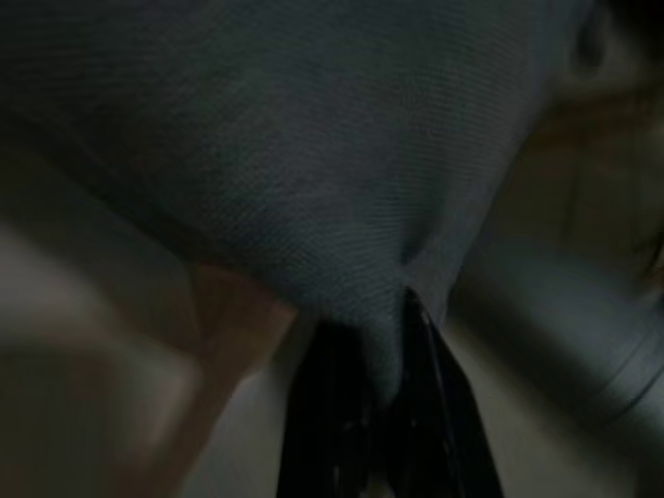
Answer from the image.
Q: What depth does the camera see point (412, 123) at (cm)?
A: 7.7 cm
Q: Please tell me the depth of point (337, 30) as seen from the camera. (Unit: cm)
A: 6.7 cm
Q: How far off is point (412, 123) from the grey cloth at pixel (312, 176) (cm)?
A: 2.4 cm
